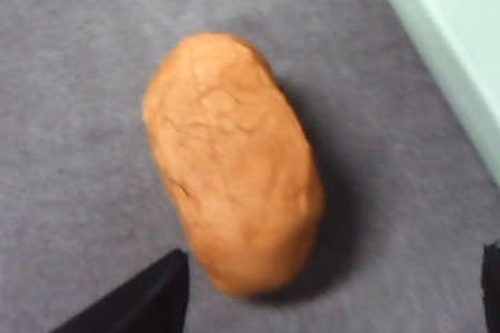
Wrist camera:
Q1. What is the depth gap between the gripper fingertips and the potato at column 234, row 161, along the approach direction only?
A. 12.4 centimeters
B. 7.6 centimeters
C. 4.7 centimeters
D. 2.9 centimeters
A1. B

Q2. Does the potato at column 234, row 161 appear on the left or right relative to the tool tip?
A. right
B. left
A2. B

